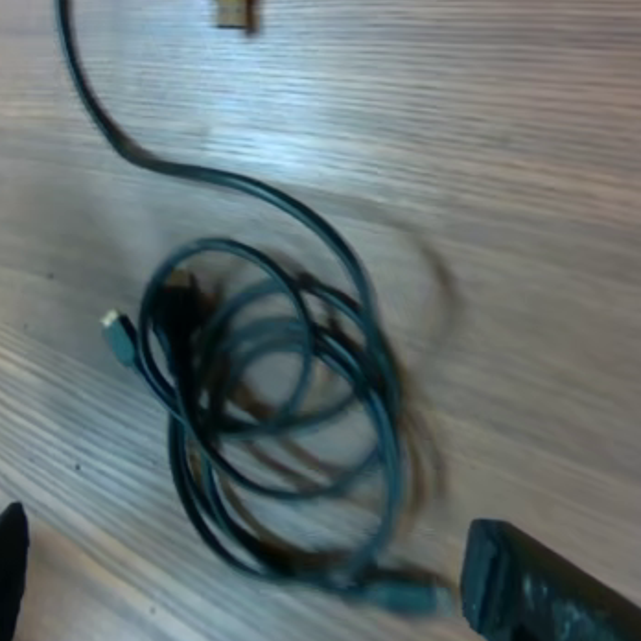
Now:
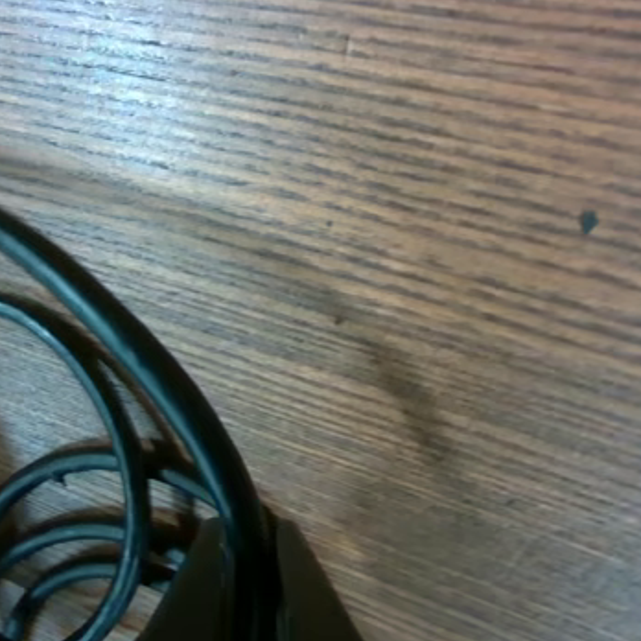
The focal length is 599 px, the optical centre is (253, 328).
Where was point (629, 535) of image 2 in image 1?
[517, 282]
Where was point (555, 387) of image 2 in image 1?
[478, 212]
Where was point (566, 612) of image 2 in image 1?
[493, 330]
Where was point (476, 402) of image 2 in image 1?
[443, 224]
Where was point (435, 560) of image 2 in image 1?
[429, 312]
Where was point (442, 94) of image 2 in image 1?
[422, 84]
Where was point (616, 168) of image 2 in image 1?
[495, 107]
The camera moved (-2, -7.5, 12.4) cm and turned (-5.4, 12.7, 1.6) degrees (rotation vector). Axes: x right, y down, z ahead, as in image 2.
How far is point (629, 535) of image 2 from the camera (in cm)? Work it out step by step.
In image 1: (517, 282)
Lens distortion: small
Corrected for the turn = (517, 282) rotated by (5.4, -12.7, -1.6) degrees = (370, 224)
Shift in y = 224 - 535 = -311 px
Pixels from centre = 224 - 328 = -104 px
Depth = (focal length × move down - pixels from centre × move ahead) / shift = (599 × (-7.5) - (-104) × 12.4) / (-311) = (-4492.5 - (-1289.6)) / (-311) = -3202.9 / (-311) = 10.3 cm
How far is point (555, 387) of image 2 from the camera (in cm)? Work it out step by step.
In image 1: (478, 212)
Lens distortion: small
Corrected for the turn = (478, 212) rotated by (5.4, -12.7, -1.6) degrees = (335, 156)
Shift in y = 156 - 387 = -231 px
Pixels from centre = 156 - 328 = -172 px
Depth = (focal length × move down - pixels from centre × move ahead) / shift = (599 × (-7.5) - (-172) × 12.4) / (-231) = (-4492.5 - (-2132.8)) / (-231) = -2359.7 / (-231) = 10.2 cm
